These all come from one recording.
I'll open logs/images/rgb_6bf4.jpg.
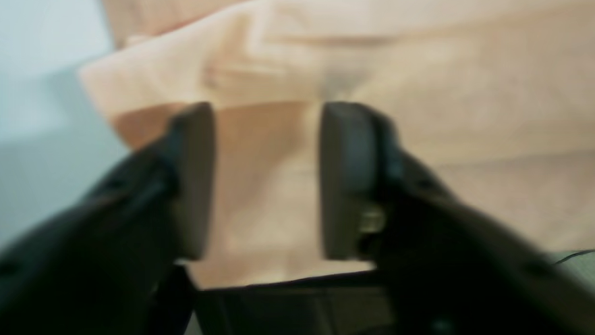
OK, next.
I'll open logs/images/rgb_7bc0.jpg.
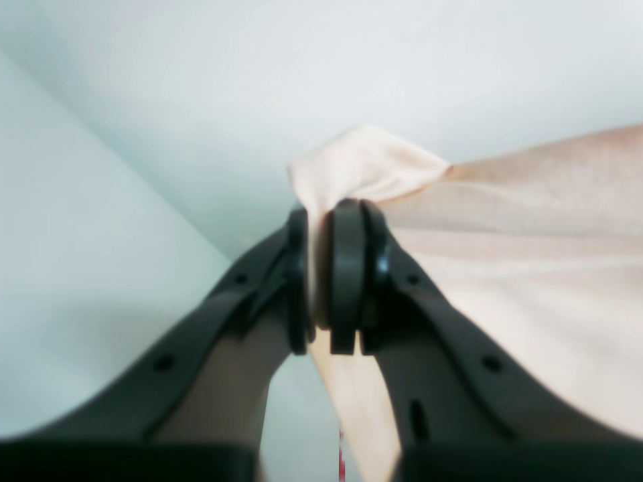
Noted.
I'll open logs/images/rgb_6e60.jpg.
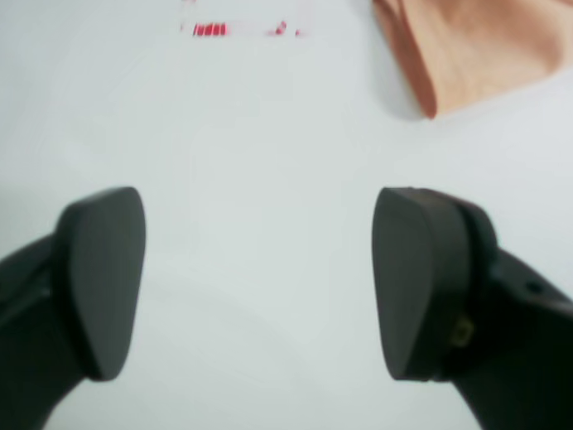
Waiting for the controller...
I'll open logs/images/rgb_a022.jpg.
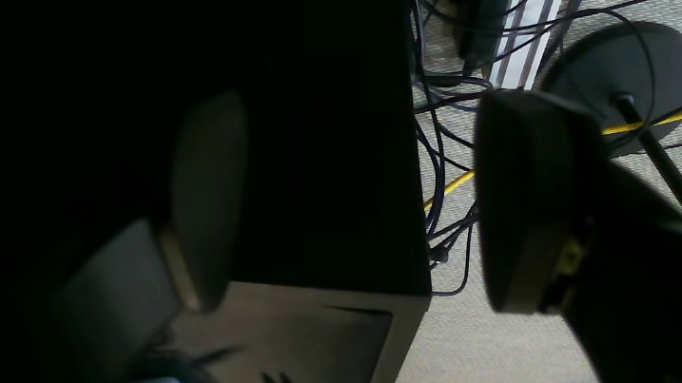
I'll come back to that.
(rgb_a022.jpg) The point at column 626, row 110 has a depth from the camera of 27 inches.
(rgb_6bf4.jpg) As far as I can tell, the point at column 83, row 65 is 6 inches from the camera.
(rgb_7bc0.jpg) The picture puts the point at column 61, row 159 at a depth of 22 inches.
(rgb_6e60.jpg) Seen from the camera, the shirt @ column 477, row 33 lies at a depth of 10 inches.
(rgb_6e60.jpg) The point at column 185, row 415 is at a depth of 10 inches.
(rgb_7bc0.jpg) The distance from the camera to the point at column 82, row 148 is 23 inches.
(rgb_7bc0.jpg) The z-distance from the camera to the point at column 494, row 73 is 18 inches.
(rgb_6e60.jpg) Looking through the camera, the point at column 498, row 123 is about 10 inches away.
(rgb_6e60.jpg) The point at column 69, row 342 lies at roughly 3 inches from the camera.
